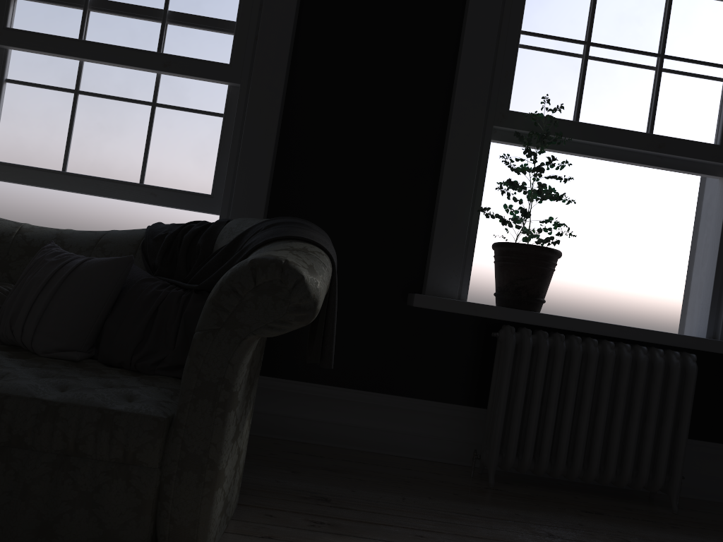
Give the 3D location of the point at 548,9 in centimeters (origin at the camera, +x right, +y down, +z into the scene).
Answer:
(105, -154, 351)

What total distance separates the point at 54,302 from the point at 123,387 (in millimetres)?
605

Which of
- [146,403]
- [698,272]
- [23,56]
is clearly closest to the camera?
[146,403]

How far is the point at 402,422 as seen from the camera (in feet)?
11.6

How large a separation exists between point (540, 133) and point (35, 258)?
2615mm

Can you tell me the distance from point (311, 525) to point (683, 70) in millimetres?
3150

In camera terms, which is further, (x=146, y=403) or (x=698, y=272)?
(x=698, y=272)

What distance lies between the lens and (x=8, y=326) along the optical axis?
242 centimetres

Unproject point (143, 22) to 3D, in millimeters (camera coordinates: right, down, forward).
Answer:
(-1193, -1432, 3428)

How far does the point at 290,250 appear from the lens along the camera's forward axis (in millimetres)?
2052

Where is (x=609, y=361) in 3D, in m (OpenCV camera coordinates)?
(1.27, 0.40, 3.21)

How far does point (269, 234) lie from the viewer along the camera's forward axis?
2.29 meters

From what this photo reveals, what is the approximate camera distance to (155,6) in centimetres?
343

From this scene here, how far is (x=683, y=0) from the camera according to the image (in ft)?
11.6

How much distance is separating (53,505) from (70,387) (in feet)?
1.18

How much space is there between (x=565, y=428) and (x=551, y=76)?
6.33 ft

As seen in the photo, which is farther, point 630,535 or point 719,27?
point 719,27

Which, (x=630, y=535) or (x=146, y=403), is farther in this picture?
(x=630, y=535)

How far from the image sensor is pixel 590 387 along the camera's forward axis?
3.19 meters

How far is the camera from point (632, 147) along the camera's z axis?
138 inches

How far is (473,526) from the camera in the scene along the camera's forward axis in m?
2.55

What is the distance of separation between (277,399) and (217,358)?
1708mm

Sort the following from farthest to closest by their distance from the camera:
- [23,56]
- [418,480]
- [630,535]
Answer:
[23,56] > [418,480] > [630,535]
